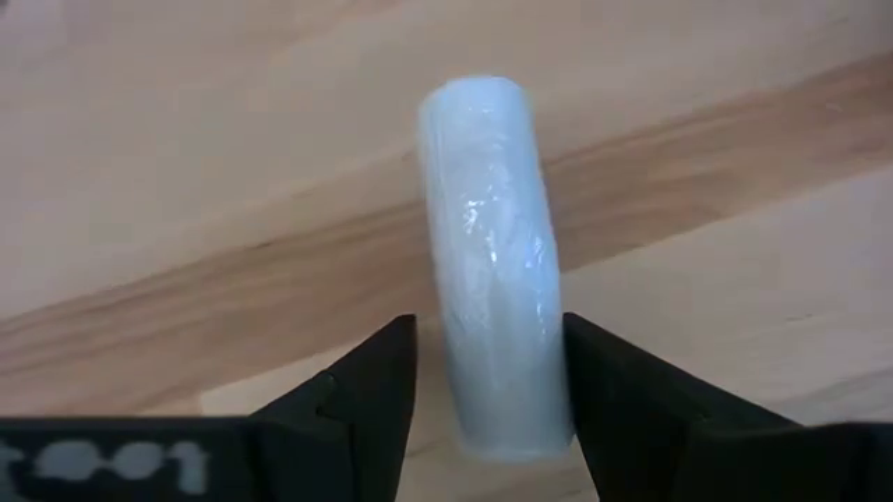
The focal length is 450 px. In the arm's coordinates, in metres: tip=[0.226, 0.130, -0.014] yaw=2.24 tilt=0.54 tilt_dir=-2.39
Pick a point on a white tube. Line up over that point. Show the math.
White tube: at (489, 209)
Going straight down, the gripper lands at: (491, 334)
Offset right in the image ≈ -0.001 m
Offset up in the image ≈ 0.025 m
Image right, in the arm's axes = (cos(yaw), sin(yaw)) = (cos(2.24), sin(2.24)) = (-0.620, 0.784)
Image up, in the arm's axes = (-sin(yaw), cos(yaw)) = (-0.784, -0.620)
Move = offset right · image right + offset up · image up = -0.001 · (-0.620, 0.784) + 0.025 · (-0.784, -0.620) = (-0.019, -0.016) m
New position = tip + move = (0.226, 0.130) + (-0.019, -0.016) = (0.207, 0.114) m
Distance to move = √((-0.019)² + (-0.016)²) = 0.025 m
Already lined up (within 0.02 m)? 0.025 ≥ 0.02, so no
